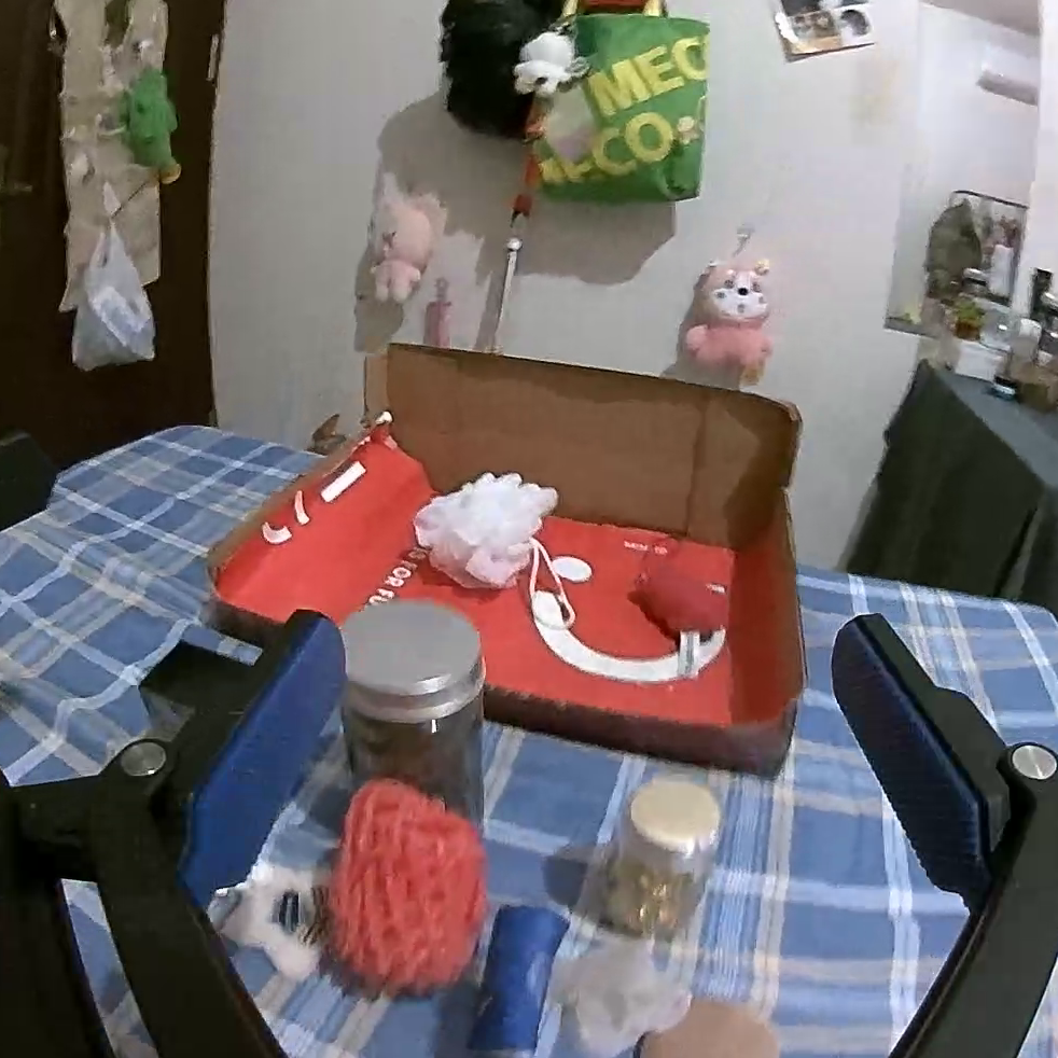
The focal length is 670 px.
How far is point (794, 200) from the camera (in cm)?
128.1
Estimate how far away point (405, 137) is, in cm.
141.3
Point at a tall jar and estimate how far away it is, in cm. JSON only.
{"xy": [414, 708], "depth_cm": 21.0}
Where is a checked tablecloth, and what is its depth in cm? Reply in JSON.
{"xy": [860, 880], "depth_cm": 25.5}
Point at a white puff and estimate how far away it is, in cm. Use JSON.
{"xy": [475, 527], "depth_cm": 45.3}
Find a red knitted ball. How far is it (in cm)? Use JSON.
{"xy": [405, 889], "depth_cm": 17.7}
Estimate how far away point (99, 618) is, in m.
0.37
